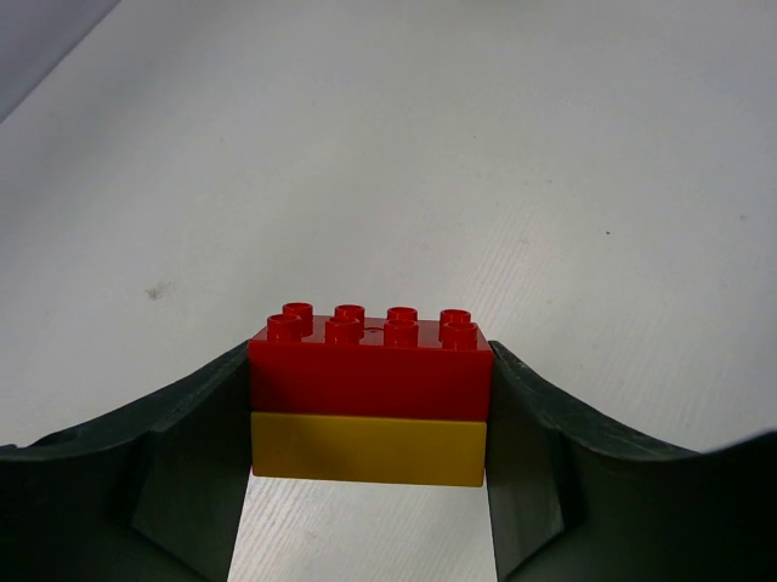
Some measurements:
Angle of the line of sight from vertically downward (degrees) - 23°
